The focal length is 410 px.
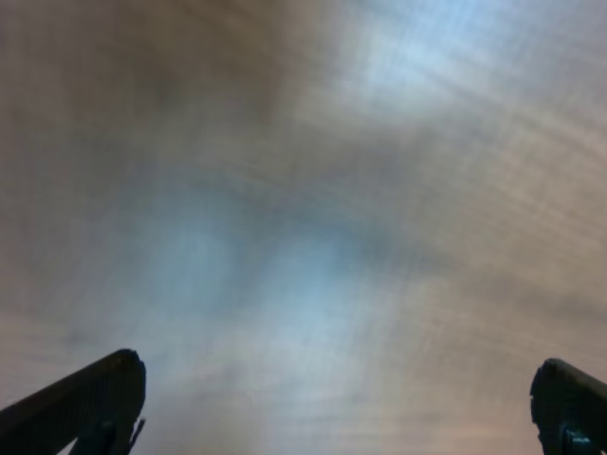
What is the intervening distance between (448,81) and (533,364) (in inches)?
5.74

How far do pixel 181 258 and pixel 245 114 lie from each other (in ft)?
0.210

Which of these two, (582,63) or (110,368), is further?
(582,63)

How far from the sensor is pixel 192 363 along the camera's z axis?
193 mm

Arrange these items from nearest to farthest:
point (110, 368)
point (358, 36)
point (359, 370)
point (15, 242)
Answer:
point (110, 368), point (358, 36), point (15, 242), point (359, 370)

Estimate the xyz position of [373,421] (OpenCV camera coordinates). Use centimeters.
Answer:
(3.7, 10.1, 21.0)

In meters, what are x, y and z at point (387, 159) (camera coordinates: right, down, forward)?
(0.031, -0.025, 0.149)

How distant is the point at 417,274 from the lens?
0.171 metres

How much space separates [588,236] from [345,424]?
0.147 meters

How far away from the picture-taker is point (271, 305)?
0.178 m

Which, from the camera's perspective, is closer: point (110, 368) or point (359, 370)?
point (110, 368)

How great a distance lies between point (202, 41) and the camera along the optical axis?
0.439ft

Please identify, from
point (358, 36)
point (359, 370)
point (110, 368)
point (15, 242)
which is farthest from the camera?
point (359, 370)

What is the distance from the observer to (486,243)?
0.163 m

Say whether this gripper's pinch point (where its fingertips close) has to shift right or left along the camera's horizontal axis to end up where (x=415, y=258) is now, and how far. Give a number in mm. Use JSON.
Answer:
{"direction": "right", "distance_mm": 38}

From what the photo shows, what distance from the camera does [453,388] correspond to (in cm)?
20.0

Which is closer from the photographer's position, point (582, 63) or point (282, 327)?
point (582, 63)

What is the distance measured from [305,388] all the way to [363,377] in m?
0.029

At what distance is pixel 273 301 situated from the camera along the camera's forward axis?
17.7 cm

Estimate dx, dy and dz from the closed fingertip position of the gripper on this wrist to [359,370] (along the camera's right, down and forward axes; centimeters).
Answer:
(1.9, 3.5, 10.0)

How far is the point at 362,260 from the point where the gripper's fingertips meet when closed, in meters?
0.078

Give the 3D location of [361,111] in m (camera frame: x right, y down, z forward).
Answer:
(0.020, -0.040, 0.142)

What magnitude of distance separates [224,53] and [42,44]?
5.6cm

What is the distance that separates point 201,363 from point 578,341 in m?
0.180

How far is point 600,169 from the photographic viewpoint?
14.9cm

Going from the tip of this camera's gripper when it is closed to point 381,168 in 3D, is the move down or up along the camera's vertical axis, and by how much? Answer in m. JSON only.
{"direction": "up", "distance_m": 0.056}

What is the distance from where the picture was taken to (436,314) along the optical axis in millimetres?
180
